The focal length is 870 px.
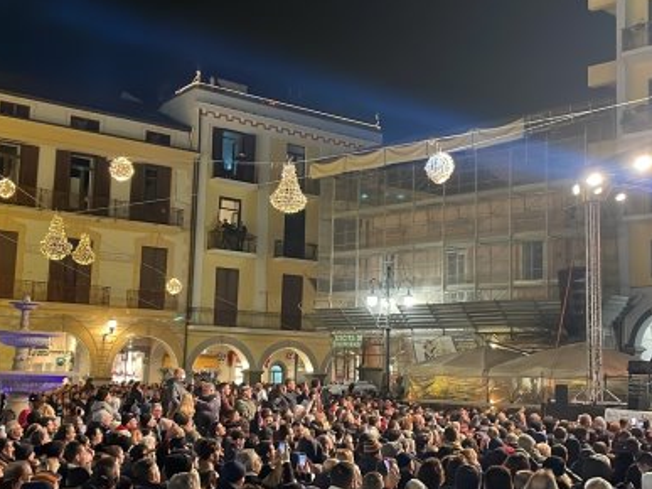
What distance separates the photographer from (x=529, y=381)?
82.7 ft

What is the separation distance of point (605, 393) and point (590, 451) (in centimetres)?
1284

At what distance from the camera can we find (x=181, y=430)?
10.5 m

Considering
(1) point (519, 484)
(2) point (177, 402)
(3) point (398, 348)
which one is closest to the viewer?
(1) point (519, 484)

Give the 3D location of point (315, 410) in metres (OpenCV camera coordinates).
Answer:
(-0.18, 3.08, 16.11)

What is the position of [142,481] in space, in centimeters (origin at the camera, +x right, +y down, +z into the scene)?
(-142, 184, 683)

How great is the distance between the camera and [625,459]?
803 centimetres

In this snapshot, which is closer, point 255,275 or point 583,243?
point 583,243

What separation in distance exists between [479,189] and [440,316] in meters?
4.98

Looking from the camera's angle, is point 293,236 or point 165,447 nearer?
point 165,447

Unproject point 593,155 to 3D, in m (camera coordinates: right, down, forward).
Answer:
(9.15, -3.02, 29.26)

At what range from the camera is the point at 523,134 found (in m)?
27.7

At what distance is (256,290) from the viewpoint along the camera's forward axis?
3965cm

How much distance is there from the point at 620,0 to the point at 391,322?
14.5 metres

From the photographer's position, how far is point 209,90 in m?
39.3

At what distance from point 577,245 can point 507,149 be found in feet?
16.1

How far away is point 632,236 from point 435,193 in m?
8.72

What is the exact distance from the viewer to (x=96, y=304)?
3518cm

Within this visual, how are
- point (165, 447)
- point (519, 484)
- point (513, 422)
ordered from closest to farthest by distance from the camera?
point (519, 484), point (165, 447), point (513, 422)

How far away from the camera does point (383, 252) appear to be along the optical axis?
1406 inches

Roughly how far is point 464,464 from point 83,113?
32.3 meters

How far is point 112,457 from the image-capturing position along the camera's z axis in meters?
7.09

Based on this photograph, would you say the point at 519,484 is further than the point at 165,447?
No
